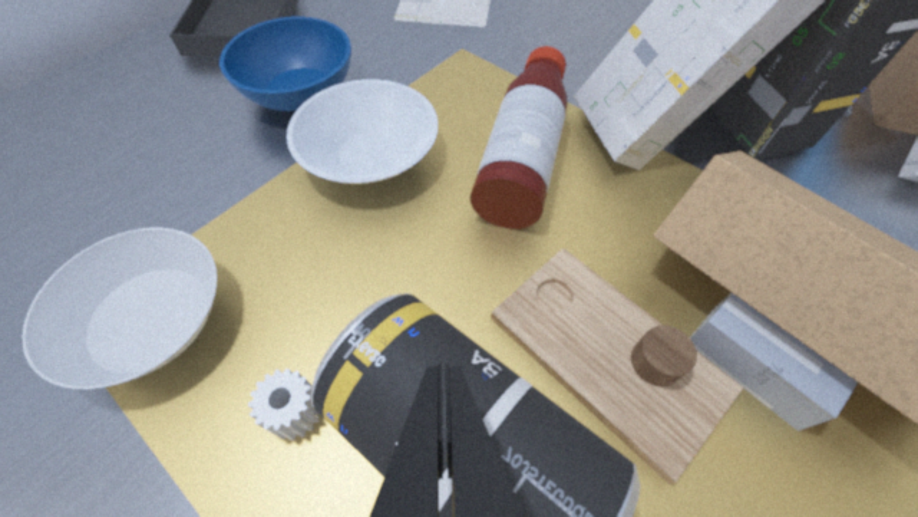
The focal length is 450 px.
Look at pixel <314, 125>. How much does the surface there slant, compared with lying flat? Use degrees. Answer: 44°
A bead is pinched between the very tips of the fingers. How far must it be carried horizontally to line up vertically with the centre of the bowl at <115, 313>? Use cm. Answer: 18 cm
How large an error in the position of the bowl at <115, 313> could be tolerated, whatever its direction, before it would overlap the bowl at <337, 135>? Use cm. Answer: 7 cm
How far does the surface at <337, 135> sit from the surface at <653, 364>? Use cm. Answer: 25 cm
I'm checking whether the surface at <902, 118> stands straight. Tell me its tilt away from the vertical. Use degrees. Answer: 0°
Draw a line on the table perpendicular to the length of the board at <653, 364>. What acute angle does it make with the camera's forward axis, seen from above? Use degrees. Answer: 47°
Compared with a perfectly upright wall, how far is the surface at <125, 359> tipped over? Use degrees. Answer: 90°
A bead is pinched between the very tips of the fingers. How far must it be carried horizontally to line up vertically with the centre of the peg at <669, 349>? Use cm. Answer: 11 cm
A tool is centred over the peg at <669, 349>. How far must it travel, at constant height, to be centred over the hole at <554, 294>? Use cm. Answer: 6 cm
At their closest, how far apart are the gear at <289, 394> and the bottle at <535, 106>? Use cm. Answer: 14 cm
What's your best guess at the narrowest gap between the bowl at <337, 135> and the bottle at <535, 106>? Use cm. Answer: 3 cm
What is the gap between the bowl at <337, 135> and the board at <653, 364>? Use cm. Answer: 10 cm
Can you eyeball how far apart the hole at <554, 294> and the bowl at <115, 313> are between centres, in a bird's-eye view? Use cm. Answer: 22 cm
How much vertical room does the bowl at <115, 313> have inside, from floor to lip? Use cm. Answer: 2 cm
